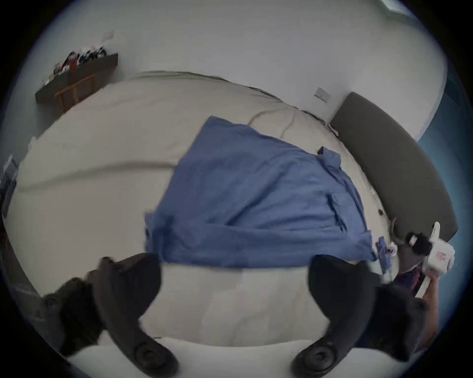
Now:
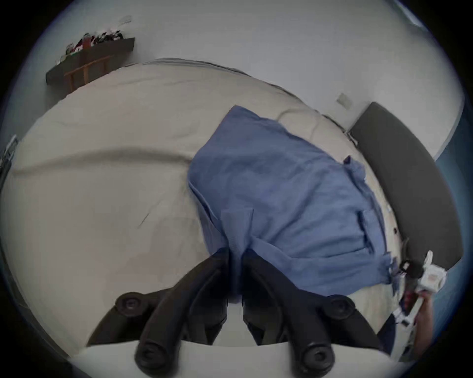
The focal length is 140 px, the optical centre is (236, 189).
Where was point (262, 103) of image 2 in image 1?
[237, 108]
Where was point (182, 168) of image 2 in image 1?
[168, 173]
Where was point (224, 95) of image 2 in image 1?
[202, 105]
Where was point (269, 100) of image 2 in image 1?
[245, 104]
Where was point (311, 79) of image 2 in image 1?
[287, 78]
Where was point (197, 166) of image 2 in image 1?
[180, 170]
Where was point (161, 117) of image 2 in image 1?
[148, 132]
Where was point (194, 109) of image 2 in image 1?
[176, 122]
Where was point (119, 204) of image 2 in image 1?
[123, 203]
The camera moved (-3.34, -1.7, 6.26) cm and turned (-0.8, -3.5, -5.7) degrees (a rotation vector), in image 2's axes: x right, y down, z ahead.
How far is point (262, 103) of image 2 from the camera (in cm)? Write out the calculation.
Match in image 1: (237, 108)
Lens distortion: too large to triangulate
Estimated depth ≈ 53.6 cm
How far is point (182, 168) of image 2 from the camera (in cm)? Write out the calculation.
Match in image 1: (168, 173)
Lens distortion: too large to triangulate
Estimated depth ≈ 21.4 cm
